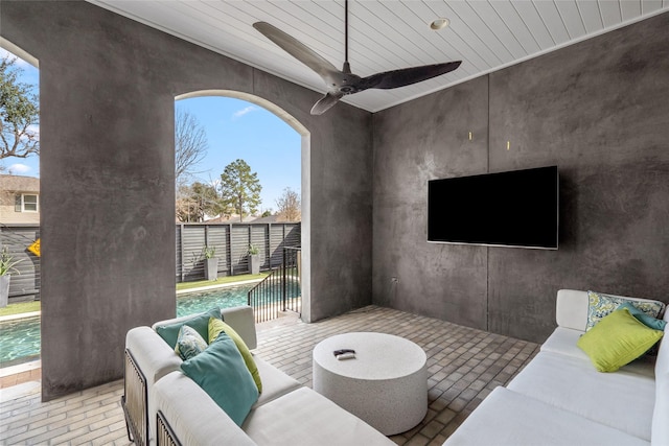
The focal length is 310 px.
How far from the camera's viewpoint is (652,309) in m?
2.47

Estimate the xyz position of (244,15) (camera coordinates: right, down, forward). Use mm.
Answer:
(-838, -1928, 2859)

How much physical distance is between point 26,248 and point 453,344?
266 inches

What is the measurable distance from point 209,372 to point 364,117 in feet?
15.5

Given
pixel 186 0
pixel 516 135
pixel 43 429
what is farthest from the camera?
pixel 516 135

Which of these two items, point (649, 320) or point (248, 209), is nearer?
point (649, 320)

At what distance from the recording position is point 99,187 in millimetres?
2766

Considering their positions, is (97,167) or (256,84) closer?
(97,167)

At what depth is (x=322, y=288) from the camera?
468cm

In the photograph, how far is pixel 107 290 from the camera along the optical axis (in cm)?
282

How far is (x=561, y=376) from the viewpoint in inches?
80.8

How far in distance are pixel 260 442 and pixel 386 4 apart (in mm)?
3325

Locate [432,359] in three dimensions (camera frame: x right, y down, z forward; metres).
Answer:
(1.04, 1.45, 3.27)

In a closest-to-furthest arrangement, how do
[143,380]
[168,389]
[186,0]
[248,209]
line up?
[168,389]
[143,380]
[186,0]
[248,209]

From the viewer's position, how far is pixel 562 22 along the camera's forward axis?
3.03 m

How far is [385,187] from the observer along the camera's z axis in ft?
17.2

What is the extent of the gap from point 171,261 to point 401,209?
3.37m

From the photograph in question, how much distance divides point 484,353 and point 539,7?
3.46 meters

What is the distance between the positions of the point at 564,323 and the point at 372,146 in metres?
3.72

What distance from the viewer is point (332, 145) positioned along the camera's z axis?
4.81m

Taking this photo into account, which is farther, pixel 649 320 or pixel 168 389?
pixel 649 320

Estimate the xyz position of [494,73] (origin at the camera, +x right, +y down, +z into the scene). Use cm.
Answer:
(205, -191, 394)

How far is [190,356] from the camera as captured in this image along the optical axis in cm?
163
